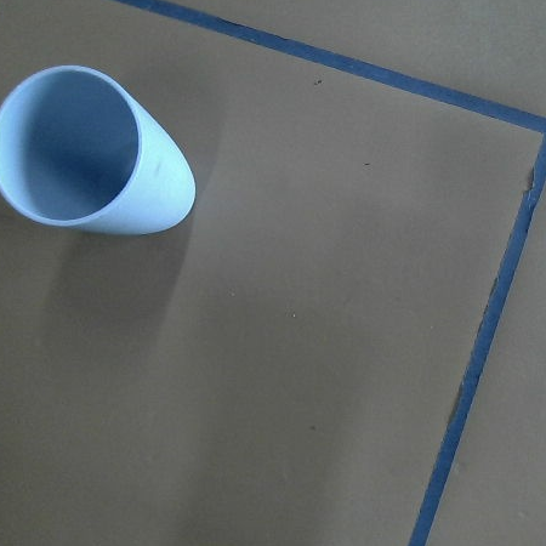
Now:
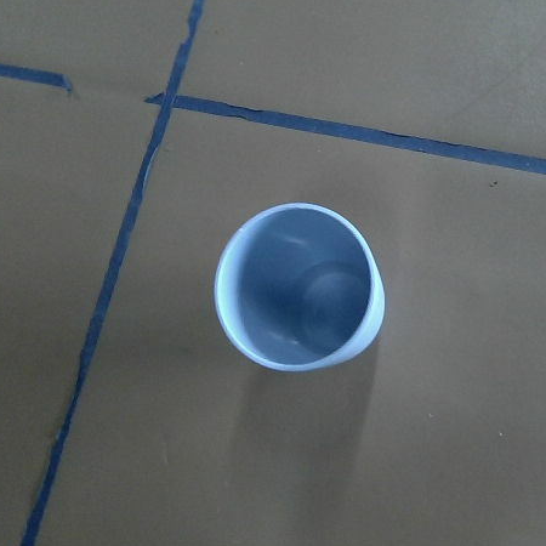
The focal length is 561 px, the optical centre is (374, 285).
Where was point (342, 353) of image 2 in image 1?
[111, 214]
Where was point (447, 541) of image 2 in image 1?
[236, 406]
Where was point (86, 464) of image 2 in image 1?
out of view
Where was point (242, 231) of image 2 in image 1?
[21, 87]
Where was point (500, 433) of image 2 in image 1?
[294, 315]
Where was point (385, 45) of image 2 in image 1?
out of view
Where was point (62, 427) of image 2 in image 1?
out of view
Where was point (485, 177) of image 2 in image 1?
[310, 75]
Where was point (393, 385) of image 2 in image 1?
[202, 264]
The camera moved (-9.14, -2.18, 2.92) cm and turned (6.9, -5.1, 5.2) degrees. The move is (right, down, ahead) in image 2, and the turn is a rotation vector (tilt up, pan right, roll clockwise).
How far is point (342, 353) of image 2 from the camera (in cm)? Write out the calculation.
Match in image 1: (111, 214)
Lens distortion: small
Corrected for the turn = (111, 214) rotated by (-6.9, 5.1, -5.2) degrees = (169, 304)
Shift in x = 169 − 342 = -173 px
Pixels from centre = 169 − 374 = -205 px
Depth = (focal length × move right − pixels from centre × move ahead) / shift = (561 × (-9.14) − (-205) × 2.92) / (-173) = (-5127.54 − (-598.6)) / (-173) = -4528.94 / (-173) = 26.2 cm
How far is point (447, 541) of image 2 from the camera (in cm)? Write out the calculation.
Match in image 1: (236, 406)
Lens distortion: small
Corrected for the turn = (236, 406) rotated by (-6.9, 5.1, -5.2) degrees = (299, 486)
Shift in x = 299 − 447 = -148 px
Pixels from centre = 299 − 374 = -75 px
Depth = (focal length × move right − pixels from centre × move ahead) / shift = (561 × (-9.14) − (-75) × 2.92) / (-148) = (-5127.54 − (-219)) / (-148) = -4908.54 / (-148) = 33.2 cm
